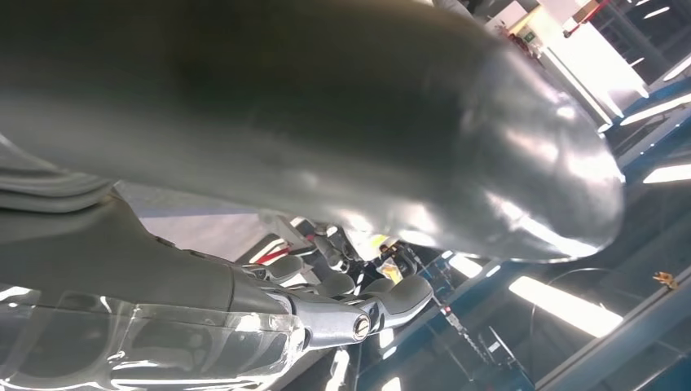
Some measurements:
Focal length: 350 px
The z-distance from the camera to the spot at pixel (642, 341) is 1.98 meters.
